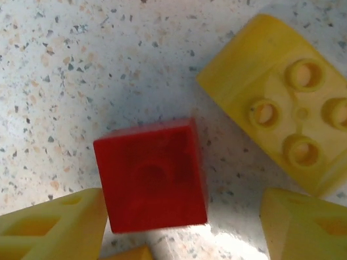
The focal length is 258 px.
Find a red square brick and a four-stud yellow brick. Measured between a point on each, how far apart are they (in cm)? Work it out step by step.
Red square brick: pixel (150, 174), depth ~ 7.9 cm
Four-stud yellow brick: pixel (293, 105), depth ~ 7.6 cm
Offset across the image ~ 4.8 cm
Depth offset = 7.9 - 7.6 = 0.3 cm
Distance = sqrt(offset across the image**2 + depth offset**2) = sqrt(4.8**2 + 0.3**2) = 4.8 cm
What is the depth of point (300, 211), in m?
0.07
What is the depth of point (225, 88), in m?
0.08
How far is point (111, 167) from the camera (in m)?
0.08
